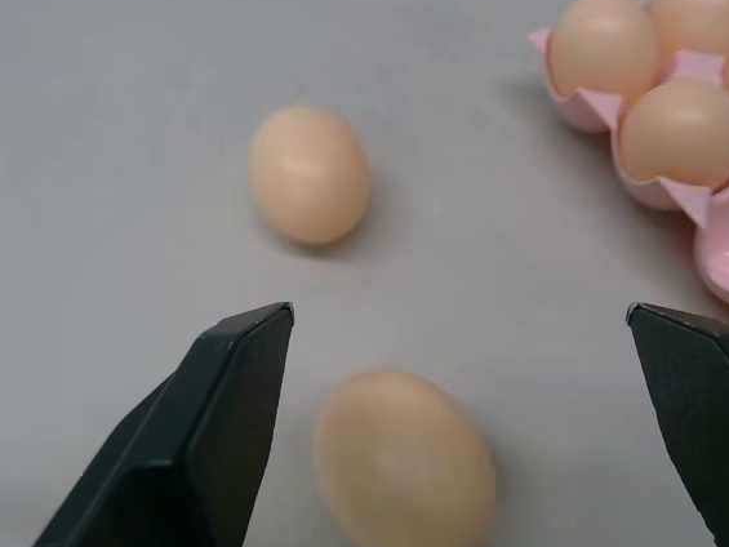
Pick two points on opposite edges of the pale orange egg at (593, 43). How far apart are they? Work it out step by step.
Physical span ≈ 3.8 cm
Edge pixels: (552, 39), (658, 50)
Span in the image = √((658 − 552)² + (50 − 39)²) = 107 px
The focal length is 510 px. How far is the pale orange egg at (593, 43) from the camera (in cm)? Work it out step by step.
Distance from the camera = focal length × physical span ÷ span in the image = 510 × 3.8 ÷ 107 = 18.1 cm
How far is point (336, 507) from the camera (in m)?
0.114
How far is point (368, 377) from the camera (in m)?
0.124
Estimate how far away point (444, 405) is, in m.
0.121
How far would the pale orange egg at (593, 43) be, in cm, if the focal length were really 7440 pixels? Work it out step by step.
Distance from the camera = focal length × physical span ÷ span in the image = 7440 × 3.8 ÷ 107 = 264.2 cm
